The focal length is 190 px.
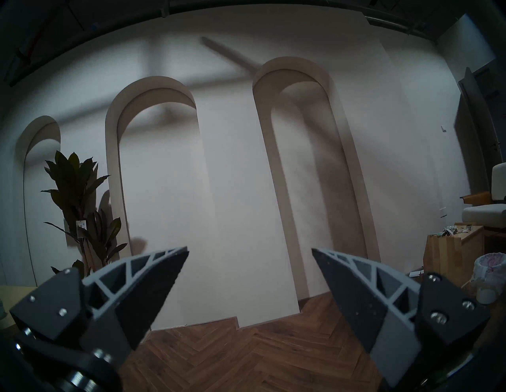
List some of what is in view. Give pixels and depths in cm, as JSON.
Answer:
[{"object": "floor", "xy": [250, 354], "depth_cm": 105.7}]

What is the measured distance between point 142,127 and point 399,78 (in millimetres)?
3008

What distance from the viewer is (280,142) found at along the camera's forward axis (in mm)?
1774

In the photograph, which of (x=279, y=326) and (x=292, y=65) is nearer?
(x=279, y=326)

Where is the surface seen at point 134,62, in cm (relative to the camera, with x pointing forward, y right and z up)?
(154.8, -107.3, 123.0)

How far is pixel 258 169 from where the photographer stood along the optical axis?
60.30 inches

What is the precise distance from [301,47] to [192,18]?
1.147 metres

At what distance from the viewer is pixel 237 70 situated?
161.5 centimetres

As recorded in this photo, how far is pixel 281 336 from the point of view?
1179mm

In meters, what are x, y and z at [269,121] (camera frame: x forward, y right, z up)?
(1.789, 0.185, 0.693)

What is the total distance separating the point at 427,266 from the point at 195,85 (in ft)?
7.978

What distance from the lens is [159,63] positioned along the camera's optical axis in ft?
5.137

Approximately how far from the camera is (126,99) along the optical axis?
162.7 cm

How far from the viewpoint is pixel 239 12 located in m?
1.704

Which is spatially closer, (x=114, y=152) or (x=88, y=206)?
(x=88, y=206)

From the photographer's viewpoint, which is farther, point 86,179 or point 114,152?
point 114,152

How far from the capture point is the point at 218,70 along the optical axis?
1601 millimetres

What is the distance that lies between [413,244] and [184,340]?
212.0 cm
